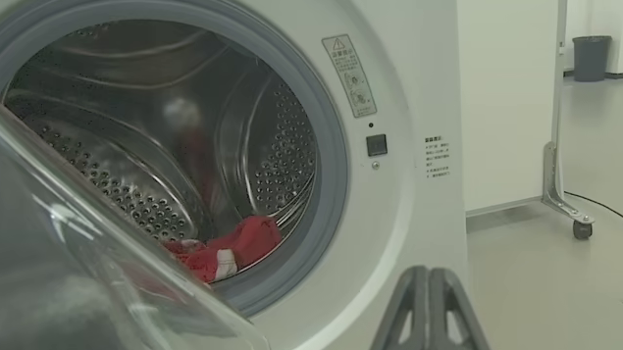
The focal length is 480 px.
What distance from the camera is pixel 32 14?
1.310ft

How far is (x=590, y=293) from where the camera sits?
886mm

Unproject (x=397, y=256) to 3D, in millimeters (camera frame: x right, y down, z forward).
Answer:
(89, 86, 504)

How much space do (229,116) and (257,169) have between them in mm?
88

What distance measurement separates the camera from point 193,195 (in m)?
0.795

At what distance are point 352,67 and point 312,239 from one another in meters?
0.174

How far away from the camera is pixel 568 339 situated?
774 millimetres

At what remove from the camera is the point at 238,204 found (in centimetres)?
80.3

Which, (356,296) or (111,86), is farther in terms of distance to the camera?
(111,86)

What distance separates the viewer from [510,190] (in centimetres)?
120.7

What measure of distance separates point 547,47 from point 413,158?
807mm

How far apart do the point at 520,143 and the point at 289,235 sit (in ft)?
2.746

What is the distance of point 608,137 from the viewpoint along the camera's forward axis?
5.807 ft

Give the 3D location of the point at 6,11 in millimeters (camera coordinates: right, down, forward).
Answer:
(-214, -116, 397)

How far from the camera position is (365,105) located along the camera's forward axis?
0.470m

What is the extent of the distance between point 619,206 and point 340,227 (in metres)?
1.088

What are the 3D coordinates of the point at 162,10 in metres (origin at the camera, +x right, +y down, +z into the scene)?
(-0.112, -0.127, 0.410)

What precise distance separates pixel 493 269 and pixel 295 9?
2.654 ft

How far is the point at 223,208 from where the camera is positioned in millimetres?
798
